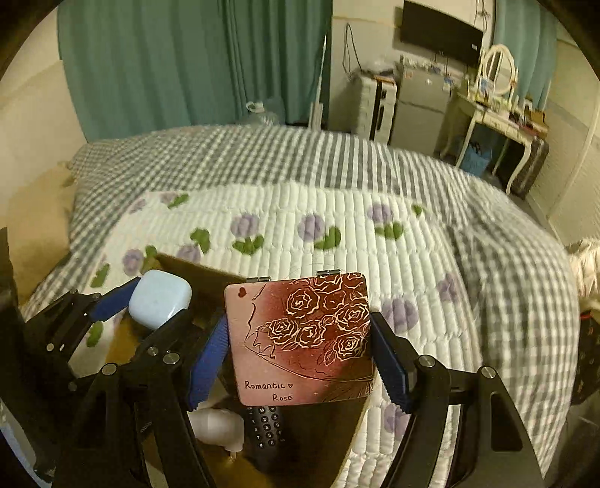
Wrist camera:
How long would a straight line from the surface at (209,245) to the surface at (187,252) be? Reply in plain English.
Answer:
Straight line: 4 cm.
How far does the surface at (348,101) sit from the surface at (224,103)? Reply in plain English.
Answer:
112 cm
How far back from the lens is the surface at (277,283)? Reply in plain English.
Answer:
It's about 11 cm away.
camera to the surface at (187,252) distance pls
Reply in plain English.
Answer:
It's roughly 32 cm from the lens.
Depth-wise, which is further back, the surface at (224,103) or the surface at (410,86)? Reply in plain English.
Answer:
The surface at (224,103) is deeper.
